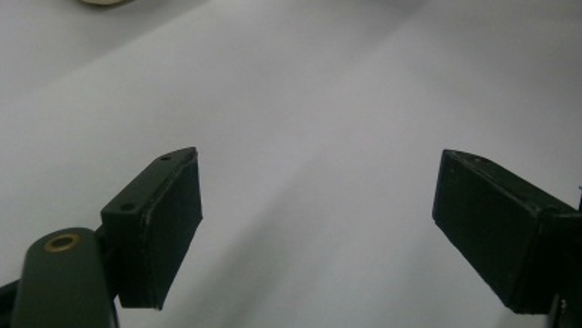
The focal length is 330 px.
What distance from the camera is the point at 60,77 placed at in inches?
7.03

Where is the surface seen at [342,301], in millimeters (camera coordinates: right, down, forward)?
(23, 61, 143)

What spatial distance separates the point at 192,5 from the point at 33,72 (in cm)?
10.8

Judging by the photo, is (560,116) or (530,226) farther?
(560,116)

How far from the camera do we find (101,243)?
0.068m

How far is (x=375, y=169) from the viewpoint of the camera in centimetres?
18.2

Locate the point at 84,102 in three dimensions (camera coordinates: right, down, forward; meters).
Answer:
(-0.112, -0.033, 0.173)

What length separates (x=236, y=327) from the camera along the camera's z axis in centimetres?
13.1

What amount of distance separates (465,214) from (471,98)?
0.170m

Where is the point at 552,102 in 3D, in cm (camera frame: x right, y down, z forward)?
(18.9, -4.4, 23.7)

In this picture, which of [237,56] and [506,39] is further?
[506,39]

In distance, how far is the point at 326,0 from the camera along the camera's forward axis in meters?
0.255

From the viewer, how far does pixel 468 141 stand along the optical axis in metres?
0.205

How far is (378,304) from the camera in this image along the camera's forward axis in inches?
5.71

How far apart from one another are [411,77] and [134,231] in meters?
0.211

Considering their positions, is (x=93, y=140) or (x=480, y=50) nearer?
(x=93, y=140)

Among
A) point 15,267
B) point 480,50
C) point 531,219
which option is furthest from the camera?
point 480,50

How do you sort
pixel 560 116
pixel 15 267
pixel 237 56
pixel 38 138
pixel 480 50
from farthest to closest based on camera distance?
pixel 480 50, pixel 560 116, pixel 237 56, pixel 38 138, pixel 15 267

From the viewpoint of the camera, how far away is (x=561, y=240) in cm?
6.6

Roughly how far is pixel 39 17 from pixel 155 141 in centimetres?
12.1

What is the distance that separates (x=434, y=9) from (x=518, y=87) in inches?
3.68

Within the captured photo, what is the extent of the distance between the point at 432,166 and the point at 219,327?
0.465 ft

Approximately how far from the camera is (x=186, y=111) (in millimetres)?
181
